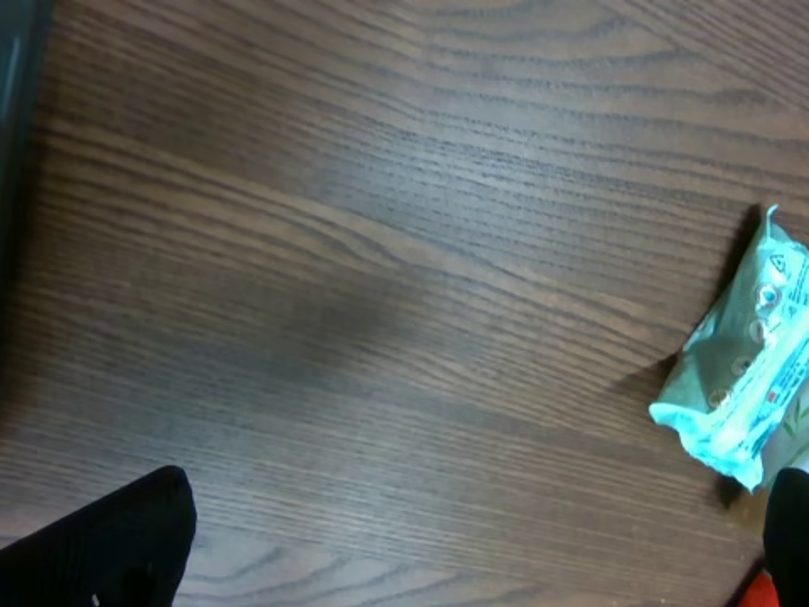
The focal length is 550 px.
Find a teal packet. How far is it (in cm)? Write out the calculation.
Pixel: (774, 322)
Endpoints: (705, 316), (807, 374)
Size in pixels = sqrt((807 - 705)**2 + (374 - 316)**2) = 117 px
Actual size ~ 5.7 cm
Depth = focal length * actual size / size in pixels = 550 * 5.7 / 117 = 26.8 cm
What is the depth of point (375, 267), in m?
0.24
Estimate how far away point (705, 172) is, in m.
0.27
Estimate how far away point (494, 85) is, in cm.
23.7
